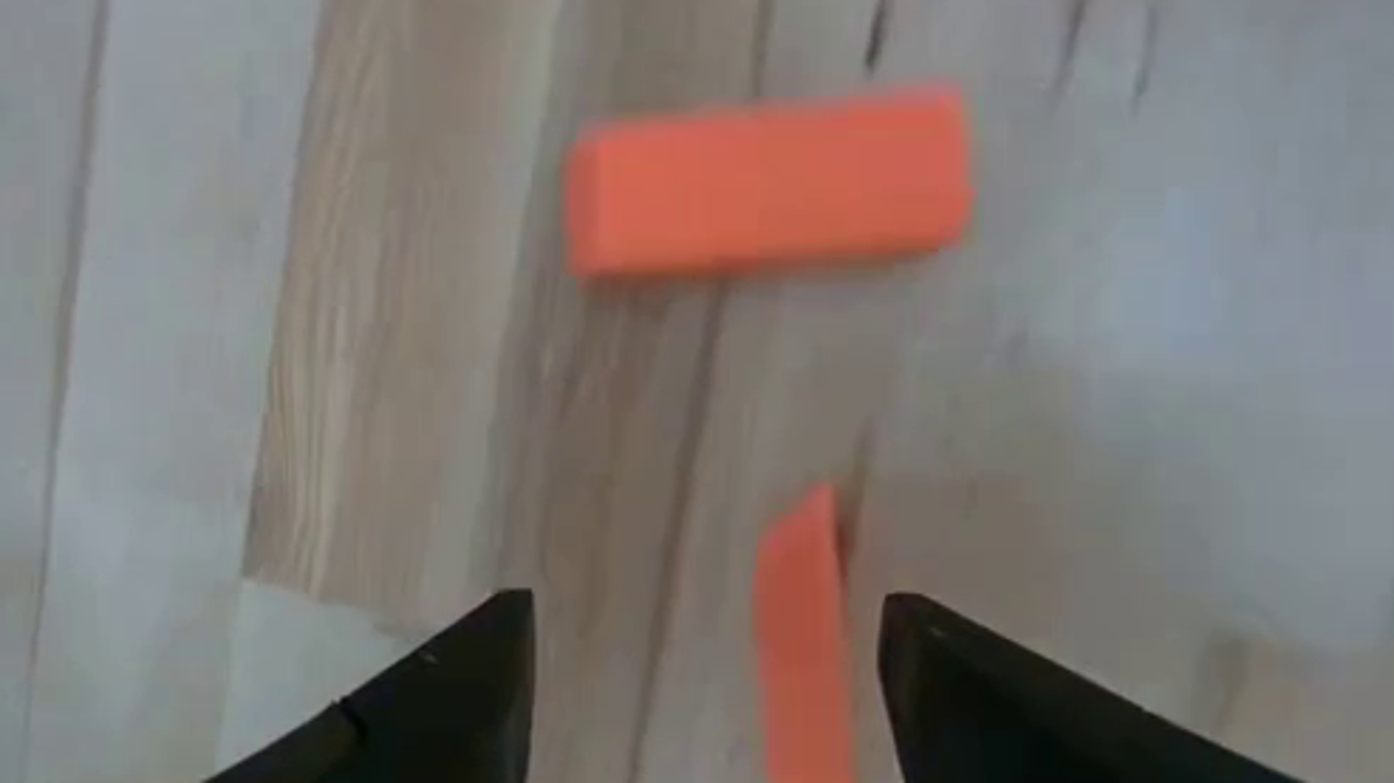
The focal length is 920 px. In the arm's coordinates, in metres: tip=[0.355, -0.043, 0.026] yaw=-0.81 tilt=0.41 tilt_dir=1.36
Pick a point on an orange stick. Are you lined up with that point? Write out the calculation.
Orange stick: pixel (807, 708)
Going straight down, the gripper lands at: (743, 584)
Gap right in the image ≈ 0.010 m
Gap up in the image ≈ -0.019 m
Image right, in the arm's axes = (cos(yaw), sin(yaw)) = (cos(-0.81), sin(-0.81)) = (0.689, -0.724)
Image up, in the arm's axes = (-sin(yaw), cos(yaw)) = (0.724, 0.689)
Move = gap right × image right + gap up × image up = 0.010 × (0.689, -0.724) + (-0.019) × (0.724, 0.689) = (-0.007, -0.020) m
Target = tip + move = (0.355, -0.043) + (-0.007, -0.020) = (0.348, -0.063) m
Distance to move = √((-0.007)² + (-0.020)²) = 0.021 m
Lined up (within 0.02 m)? 0.021 ≥ 0.02, so no
